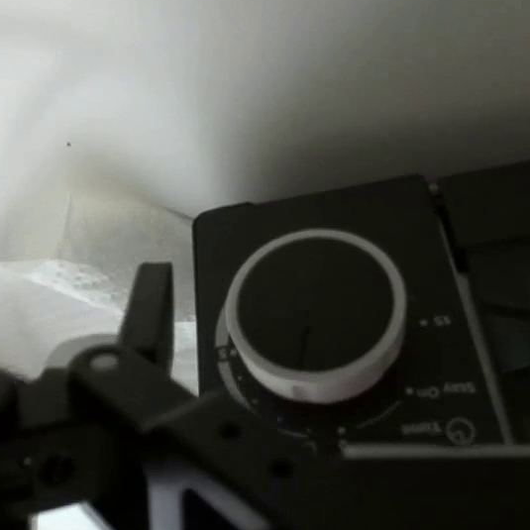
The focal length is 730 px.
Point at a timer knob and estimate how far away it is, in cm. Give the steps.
Location: (315, 301)
Edges: (223, 316), (404, 316)
Apparent span = 404 - 223 = 181 px
Real span ≈ 4.3 cm
Depth = focal length × real span / apparent span = 730 × 4.3 / 181 = 17.3 cm
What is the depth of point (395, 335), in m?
0.165
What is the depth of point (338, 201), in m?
0.210
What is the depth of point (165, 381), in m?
0.109
